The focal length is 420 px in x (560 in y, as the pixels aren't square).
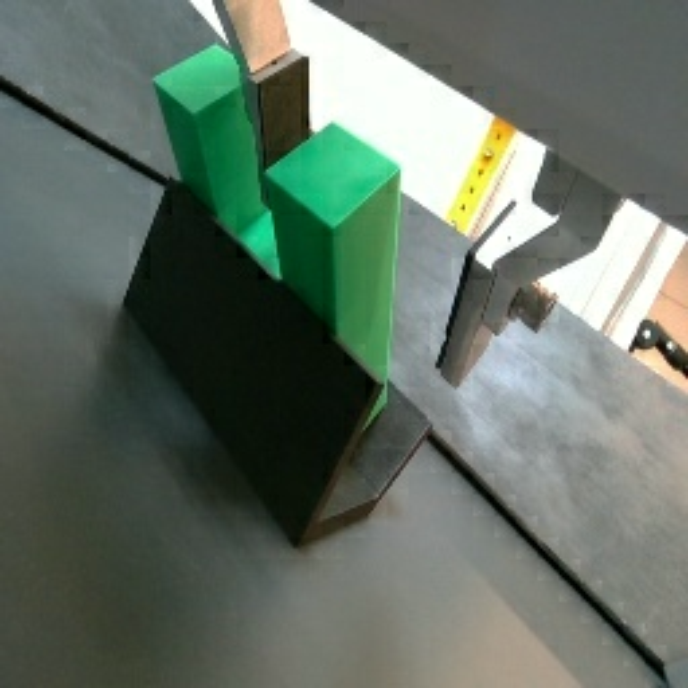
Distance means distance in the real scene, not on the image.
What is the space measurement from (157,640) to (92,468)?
41 mm

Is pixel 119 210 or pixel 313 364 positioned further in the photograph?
pixel 119 210

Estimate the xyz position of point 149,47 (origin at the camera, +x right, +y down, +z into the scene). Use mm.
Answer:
(-211, -255, 471)

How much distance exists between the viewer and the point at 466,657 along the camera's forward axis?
0.482 ft

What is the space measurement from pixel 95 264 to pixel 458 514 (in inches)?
8.96

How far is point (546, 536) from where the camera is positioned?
1.004ft

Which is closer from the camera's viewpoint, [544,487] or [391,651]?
[391,651]

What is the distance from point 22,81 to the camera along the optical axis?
1.157 feet

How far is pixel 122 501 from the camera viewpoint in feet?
0.344

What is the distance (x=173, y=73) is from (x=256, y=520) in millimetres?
129

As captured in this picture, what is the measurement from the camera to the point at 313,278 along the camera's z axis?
134mm

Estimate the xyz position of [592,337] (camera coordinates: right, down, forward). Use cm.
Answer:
(25.1, -0.7, 40.9)

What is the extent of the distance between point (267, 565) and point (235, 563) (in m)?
0.011

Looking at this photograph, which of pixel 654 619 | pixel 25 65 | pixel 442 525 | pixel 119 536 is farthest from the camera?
pixel 25 65

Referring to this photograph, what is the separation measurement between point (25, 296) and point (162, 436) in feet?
0.210

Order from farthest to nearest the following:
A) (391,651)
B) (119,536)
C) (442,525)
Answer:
(442,525) > (391,651) > (119,536)

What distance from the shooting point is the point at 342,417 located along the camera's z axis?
13.1 centimetres

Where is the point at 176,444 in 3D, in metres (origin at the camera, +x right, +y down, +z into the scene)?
(-0.052, 0.024, 0.136)

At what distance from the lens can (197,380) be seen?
0.534 feet

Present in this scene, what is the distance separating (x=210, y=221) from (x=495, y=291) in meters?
0.111

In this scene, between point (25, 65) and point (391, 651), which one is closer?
point (391, 651)

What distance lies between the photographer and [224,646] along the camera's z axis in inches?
3.63

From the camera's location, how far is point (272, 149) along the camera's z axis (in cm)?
14.5
